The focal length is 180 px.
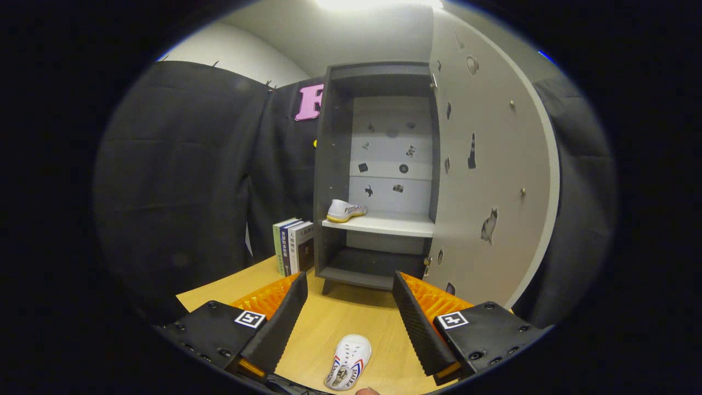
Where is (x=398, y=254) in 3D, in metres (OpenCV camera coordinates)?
(0.168, 0.228, 0.682)

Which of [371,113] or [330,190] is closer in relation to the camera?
[330,190]

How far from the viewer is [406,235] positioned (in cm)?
47.0

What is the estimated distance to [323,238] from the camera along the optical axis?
54.1cm

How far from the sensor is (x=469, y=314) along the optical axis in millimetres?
63

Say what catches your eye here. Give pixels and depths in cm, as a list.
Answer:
- yellow sole [339, 219]: 52.0 cm
- shoe cabinet [378, 180]: 71.4 cm
- light wooden table [340, 318]: 44.1 cm

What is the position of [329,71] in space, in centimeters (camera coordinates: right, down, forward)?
(-9.5, -52.4, 44.4)

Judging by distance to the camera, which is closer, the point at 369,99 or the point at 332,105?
the point at 332,105

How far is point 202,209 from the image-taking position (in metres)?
0.696

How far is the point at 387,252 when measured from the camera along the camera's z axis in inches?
27.62

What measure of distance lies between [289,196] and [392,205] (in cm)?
59.0

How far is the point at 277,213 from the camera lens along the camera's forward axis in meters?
0.978

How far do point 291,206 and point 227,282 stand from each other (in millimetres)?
596

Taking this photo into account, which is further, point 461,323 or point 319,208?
point 319,208

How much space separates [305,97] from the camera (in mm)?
913

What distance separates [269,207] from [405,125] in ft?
2.895

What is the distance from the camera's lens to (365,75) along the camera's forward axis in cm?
42.5
